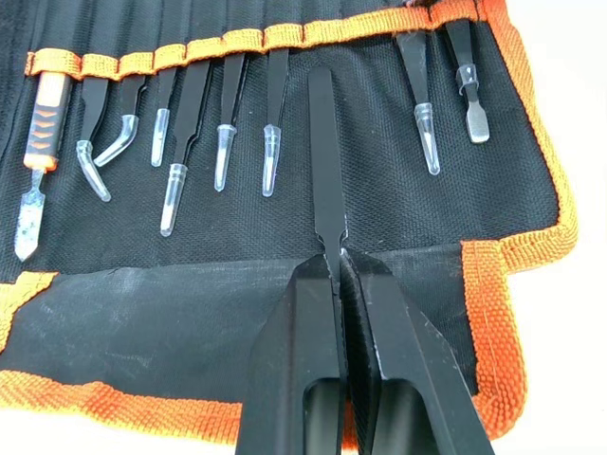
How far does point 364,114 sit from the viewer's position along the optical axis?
4.99 inches

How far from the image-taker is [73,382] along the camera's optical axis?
107 millimetres

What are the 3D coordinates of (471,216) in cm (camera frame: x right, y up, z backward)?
(5.0, 0.3, -11.1)

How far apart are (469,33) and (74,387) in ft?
0.550

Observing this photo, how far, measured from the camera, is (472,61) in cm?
12.4

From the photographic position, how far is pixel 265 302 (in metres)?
0.107

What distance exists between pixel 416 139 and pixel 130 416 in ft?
0.382

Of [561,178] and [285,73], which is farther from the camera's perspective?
[285,73]

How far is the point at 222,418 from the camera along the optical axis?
3.72 inches

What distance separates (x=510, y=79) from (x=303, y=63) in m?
0.071

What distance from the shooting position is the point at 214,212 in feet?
0.416

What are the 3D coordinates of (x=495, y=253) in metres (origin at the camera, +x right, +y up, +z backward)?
(0.053, -0.007, -0.103)

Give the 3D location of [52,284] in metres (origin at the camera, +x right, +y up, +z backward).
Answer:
(-0.082, -0.019, -0.120)

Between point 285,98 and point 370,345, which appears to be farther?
point 285,98

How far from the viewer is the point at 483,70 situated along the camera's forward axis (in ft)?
0.403

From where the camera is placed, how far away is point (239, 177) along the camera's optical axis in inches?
5.09

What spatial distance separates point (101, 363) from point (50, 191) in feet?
0.228

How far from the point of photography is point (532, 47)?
131 mm

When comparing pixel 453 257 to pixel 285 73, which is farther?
pixel 285 73

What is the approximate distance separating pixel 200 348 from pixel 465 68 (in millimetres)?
122

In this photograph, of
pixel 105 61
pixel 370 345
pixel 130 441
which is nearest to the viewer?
pixel 370 345

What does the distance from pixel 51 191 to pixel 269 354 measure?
0.120 m

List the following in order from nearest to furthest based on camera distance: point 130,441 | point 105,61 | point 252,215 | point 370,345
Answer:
point 370,345 → point 130,441 → point 252,215 → point 105,61
